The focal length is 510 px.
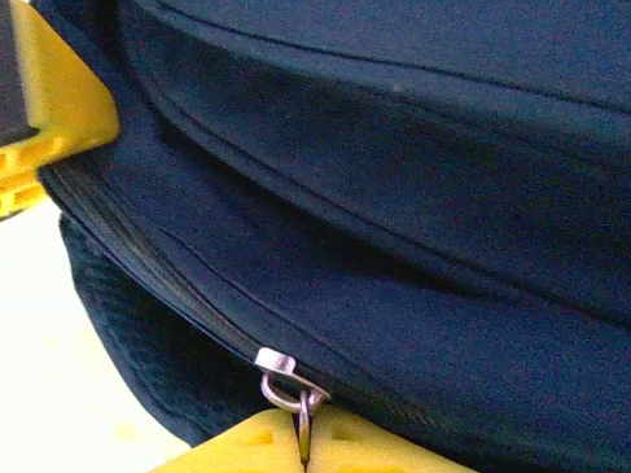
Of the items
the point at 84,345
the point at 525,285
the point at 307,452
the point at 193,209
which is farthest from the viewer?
the point at 84,345

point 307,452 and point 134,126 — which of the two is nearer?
point 307,452

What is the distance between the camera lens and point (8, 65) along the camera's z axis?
0.375ft

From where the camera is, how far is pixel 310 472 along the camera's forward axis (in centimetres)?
6.9

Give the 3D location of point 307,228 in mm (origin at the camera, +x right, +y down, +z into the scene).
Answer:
(-2, -2, 122)

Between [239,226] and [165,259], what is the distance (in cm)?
2.0

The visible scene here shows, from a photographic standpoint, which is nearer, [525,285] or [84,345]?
[525,285]

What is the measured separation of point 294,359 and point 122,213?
65 mm

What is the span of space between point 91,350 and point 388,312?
14.6 cm

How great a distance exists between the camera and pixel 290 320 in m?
0.10

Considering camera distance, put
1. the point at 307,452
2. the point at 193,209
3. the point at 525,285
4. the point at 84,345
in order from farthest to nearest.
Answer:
the point at 84,345, the point at 193,209, the point at 525,285, the point at 307,452

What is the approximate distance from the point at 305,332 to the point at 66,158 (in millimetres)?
86

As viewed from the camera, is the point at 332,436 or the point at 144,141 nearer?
the point at 332,436

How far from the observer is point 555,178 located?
0.09m

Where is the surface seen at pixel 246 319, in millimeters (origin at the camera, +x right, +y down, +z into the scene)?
(-14, 17, 105)

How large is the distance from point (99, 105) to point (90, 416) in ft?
0.41

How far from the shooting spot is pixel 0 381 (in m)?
0.22

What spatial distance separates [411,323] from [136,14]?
11.3cm

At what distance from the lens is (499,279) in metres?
0.10

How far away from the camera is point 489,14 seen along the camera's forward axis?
0.09 m

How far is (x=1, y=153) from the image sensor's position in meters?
0.11

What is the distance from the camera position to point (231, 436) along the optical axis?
80 mm

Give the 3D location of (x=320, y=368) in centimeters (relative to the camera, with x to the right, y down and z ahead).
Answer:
(0.1, 2.5, 9.4)
